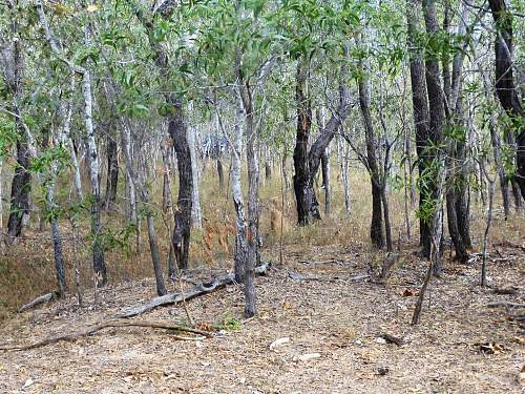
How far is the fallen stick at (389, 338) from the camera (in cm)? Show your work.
Opposite edges: (379, 335), (403, 343)
Physical span ≈ 24.2 cm
Span in pixels = sqrt((403 - 379)^2 + (343 - 335)^2) = 25 px
Focal length ≈ 600 px
Depth = focal length * physical span / span in pixels = 600 * 24.2 / 25 = 580.8 cm
